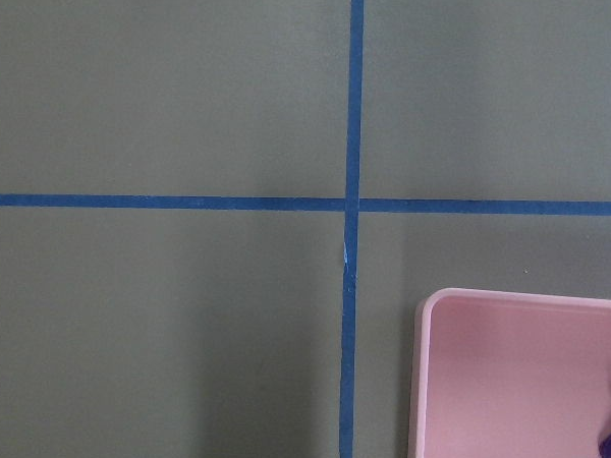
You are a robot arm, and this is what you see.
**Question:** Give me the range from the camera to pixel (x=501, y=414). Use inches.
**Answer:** approximately 13.0in

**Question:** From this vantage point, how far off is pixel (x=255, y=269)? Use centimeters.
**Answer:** approximately 36.2cm

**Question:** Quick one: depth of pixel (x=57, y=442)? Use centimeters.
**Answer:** approximately 36.6cm

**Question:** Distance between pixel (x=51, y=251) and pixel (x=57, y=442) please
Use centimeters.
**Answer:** approximately 14.9cm

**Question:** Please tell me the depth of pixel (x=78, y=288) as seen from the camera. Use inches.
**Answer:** approximately 14.8in

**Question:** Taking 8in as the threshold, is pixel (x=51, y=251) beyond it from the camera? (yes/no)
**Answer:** yes

